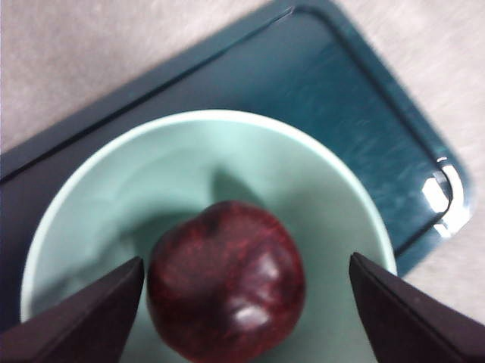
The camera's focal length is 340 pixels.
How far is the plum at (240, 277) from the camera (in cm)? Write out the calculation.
True span ~ 5.5 cm
Edge pixels: (155, 327), (294, 246)
Span in pixels = sqrt((294 - 155)**2 + (327 - 246)**2) = 161 px
Distance = focal length * true span / span in pixels = 340 * 5.5 / 161 = 11.6 cm
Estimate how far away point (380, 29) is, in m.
0.213
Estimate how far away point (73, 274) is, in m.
0.120
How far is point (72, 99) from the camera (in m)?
0.174
